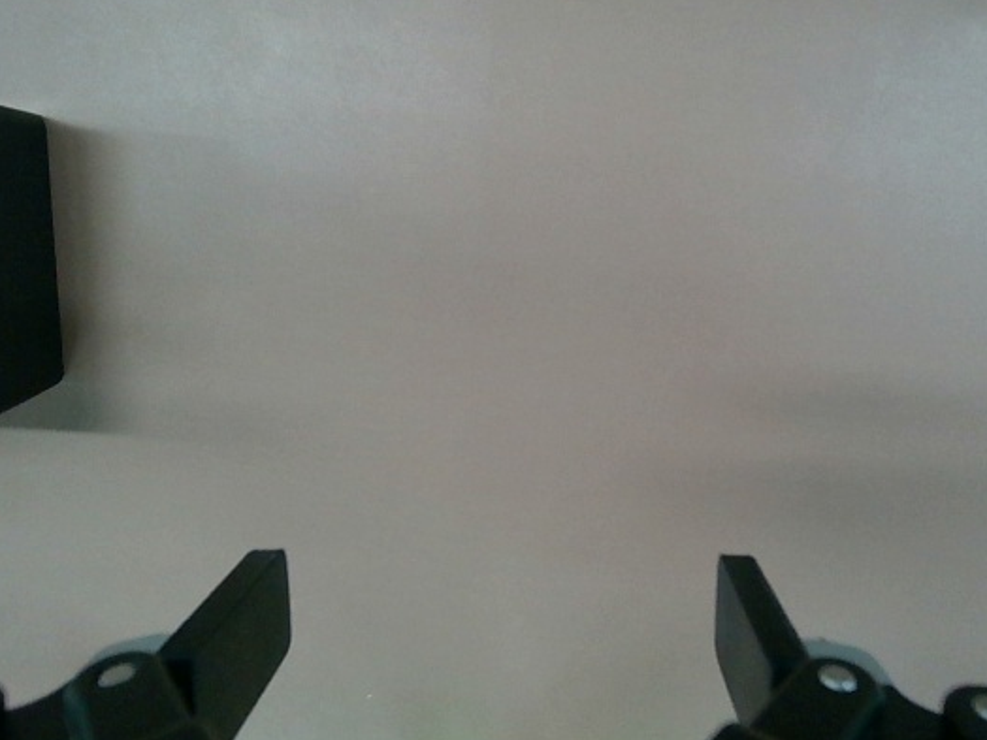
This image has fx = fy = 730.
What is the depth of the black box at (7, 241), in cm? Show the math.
True size ≈ 21.7 cm
Edges: (7, 110), (7, 407)
Size in the image = 407 - 110 = 297 px
Distance from the camera = focal length * true size / size in the image = 730 * 21.7 / 297 = 53.3 cm
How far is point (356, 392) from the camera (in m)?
0.60
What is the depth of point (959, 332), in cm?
57.8
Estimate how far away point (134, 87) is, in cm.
56.4
